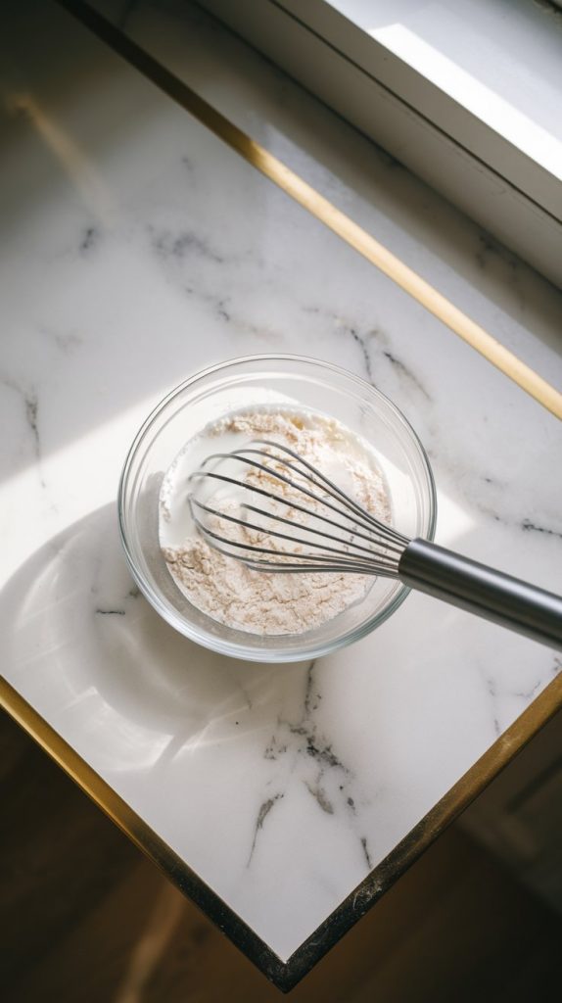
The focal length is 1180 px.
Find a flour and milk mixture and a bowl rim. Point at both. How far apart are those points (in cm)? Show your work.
Flour and milk mixture: pixel (231, 575), depth ≈ 76.4 cm
Bowl rim: pixel (228, 644), depth ≈ 75.5 cm
Offset across the image ≈ 4.4 cm
Depth offset = 76.4 − 75.5 = 0.9 cm
Total distance = √(offset across the image² + depth offset²) = √(4.4² + 0.9²) = 4.5 cm
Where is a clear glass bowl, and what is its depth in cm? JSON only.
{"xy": [243, 394], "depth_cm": 83.2}
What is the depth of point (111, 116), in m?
0.920
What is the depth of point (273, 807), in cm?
75.6
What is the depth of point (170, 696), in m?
0.775
